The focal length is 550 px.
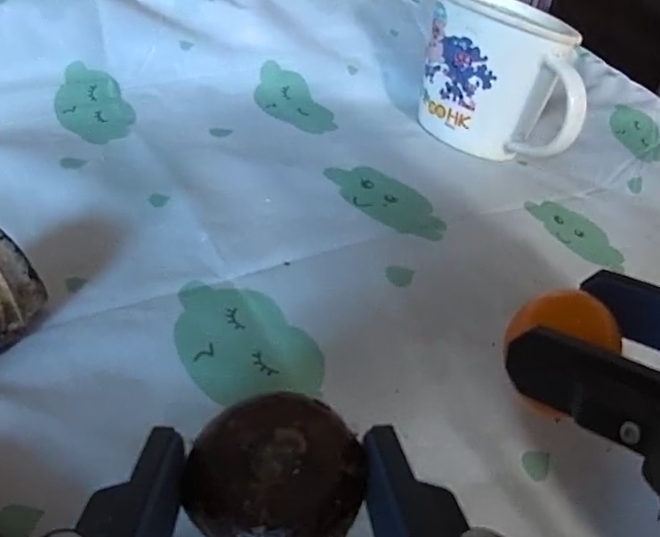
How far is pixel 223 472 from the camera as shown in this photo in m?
0.104

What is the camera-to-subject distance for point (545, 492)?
15.5 cm

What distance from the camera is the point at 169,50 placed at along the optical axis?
30.2cm

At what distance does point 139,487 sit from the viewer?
88 millimetres

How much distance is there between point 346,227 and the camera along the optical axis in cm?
23.8

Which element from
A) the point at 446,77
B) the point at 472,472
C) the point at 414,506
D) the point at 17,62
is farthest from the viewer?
the point at 446,77

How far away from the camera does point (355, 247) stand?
22.8 centimetres

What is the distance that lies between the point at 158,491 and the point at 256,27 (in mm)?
313

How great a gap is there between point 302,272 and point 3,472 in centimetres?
12.9

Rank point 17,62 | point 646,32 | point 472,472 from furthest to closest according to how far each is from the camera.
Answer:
point 646,32 → point 17,62 → point 472,472

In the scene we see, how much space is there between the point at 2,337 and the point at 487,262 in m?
0.201

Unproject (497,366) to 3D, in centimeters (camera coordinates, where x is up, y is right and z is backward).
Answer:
(-3.5, 6.3, -19.3)

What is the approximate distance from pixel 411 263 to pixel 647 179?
230mm

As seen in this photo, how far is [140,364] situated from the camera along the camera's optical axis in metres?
0.160

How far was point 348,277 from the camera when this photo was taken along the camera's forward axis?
212mm

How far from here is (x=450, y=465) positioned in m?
0.157

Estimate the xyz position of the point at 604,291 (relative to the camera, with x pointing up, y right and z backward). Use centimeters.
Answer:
(-0.6, 8.5, -15.2)

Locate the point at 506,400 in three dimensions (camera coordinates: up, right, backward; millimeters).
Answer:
(-45, 63, -182)

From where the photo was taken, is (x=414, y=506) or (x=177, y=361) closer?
(x=414, y=506)

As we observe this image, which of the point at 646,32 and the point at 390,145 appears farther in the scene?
the point at 646,32

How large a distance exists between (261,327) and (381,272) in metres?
0.059

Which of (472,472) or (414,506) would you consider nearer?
(414,506)

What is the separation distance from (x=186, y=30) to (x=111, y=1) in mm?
52
